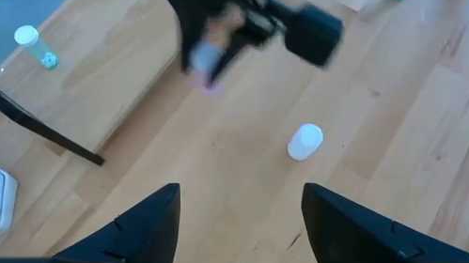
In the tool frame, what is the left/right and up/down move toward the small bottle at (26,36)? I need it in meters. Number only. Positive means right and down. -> (-0.240, -0.058)
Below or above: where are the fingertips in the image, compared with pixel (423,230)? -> above
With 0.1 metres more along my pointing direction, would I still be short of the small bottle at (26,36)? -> yes
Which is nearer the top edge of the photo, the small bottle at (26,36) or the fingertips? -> the small bottle at (26,36)
